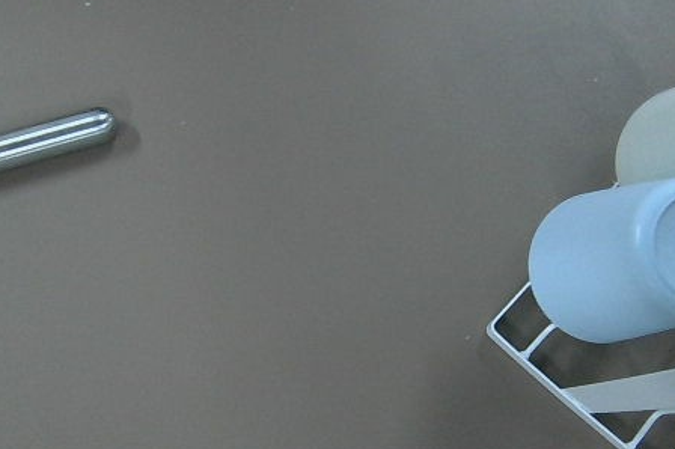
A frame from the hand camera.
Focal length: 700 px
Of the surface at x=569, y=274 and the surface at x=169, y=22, the surface at x=169, y=22 is lower.
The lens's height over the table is 43 centimetres.
